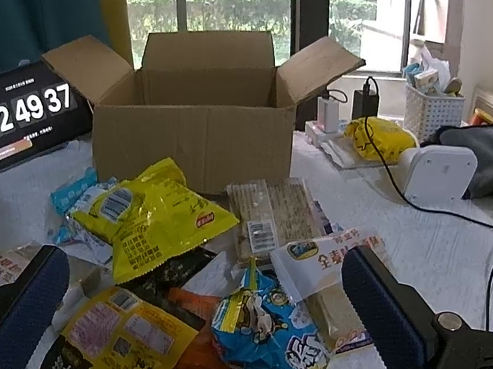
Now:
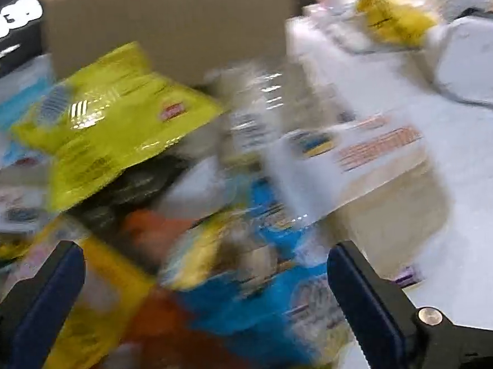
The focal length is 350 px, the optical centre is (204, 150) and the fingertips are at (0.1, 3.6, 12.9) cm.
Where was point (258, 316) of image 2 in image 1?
[266, 353]
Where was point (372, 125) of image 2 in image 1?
[347, 236]
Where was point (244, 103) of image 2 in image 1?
[256, 215]
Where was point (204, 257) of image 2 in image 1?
[232, 317]
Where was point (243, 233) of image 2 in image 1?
[256, 304]
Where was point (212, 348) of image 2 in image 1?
out of view
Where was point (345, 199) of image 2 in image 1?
[322, 286]
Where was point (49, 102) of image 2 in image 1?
[112, 201]
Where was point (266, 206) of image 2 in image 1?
[269, 289]
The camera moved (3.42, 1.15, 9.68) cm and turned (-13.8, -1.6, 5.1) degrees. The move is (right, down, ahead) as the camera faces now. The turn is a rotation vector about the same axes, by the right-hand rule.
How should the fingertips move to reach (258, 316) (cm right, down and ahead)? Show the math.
Match in image 1: (266, 353)
Lens distortion: too large to triangulate
Estimated depth ≈ 13.0 cm
Right of the camera ≈ 2.2 cm
Down from the camera ≈ 6.8 cm
From the fingertips = (right, down, depth) - fingertips = (2.2, 6.8, 13.0) - (0.1, 3.6, 12.9) = (2.1, 3.2, 0.1) cm
Between the fingers? no
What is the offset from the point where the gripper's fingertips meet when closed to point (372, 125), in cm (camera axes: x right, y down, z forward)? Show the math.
Match in image 1: (347, 236)
Lens distortion: too large to triangulate
Estimated depth ≈ 19.9 cm
Right of the camera ≈ 10.4 cm
Down from the camera ≈ -1.6 cm
From the fingertips = (right, down, depth) - fingertips = (10.4, -1.6, 19.9) - (0.1, 3.6, 12.9) = (10.3, -5.2, 7.0) cm
Between the fingers? no
